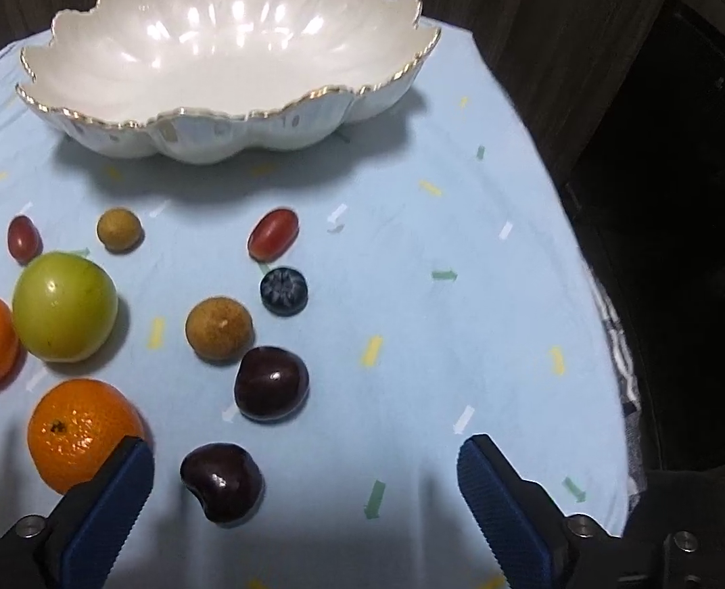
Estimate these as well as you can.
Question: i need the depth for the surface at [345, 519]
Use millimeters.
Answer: The depth is 144 mm.

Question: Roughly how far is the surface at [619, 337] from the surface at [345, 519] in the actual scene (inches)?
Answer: They're about 7.6 in apart.

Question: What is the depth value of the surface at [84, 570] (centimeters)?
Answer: About 5.5 cm from the camera.

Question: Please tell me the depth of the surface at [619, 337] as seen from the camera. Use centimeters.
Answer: I'd say 22.3 cm.

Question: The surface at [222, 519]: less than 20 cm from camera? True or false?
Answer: true

